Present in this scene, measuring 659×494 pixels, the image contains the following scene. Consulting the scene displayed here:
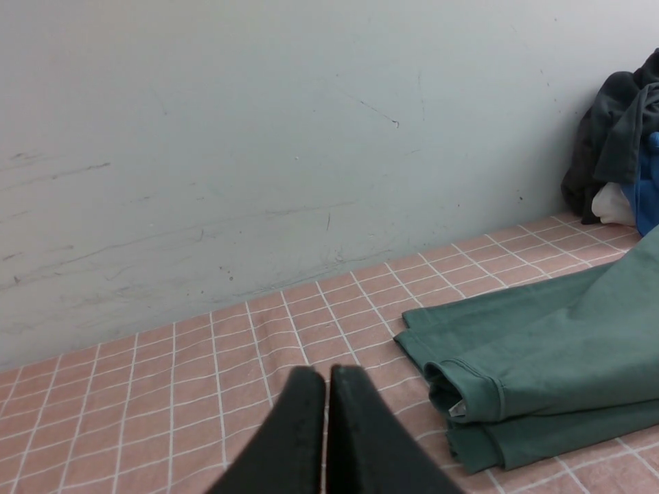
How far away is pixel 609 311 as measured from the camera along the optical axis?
54.6 centimetres

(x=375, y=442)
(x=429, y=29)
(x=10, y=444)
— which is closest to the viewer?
(x=375, y=442)

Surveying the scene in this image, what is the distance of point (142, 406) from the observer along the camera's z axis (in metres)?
0.63

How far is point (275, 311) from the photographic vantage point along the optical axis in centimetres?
75.9

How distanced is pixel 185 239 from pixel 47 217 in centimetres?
15.6

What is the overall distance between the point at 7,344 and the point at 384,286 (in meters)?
0.47

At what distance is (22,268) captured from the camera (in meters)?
0.72

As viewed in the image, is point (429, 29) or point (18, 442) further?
point (429, 29)

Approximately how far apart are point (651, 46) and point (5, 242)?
0.83m

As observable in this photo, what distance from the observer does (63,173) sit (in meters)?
0.68

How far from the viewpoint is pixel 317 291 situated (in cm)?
78.4

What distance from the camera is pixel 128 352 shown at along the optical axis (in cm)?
75.1

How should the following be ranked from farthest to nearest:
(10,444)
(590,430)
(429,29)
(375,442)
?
(429,29)
(10,444)
(590,430)
(375,442)

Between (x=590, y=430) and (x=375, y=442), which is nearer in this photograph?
(x=375, y=442)

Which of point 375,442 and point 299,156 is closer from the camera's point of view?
point 375,442

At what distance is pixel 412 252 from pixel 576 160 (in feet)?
0.78

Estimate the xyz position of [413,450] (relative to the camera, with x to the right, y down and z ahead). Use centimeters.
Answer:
(1.1, 2.8, 8.5)

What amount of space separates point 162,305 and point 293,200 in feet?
0.70

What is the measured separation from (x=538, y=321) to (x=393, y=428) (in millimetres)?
502

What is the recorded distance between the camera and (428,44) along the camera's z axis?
0.74 metres

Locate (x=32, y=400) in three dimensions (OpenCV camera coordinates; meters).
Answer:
(-0.332, 0.172, 0.686)

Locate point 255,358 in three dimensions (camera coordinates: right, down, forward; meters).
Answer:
(-0.081, 0.122, 0.672)

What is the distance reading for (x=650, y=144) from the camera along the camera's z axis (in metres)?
0.72
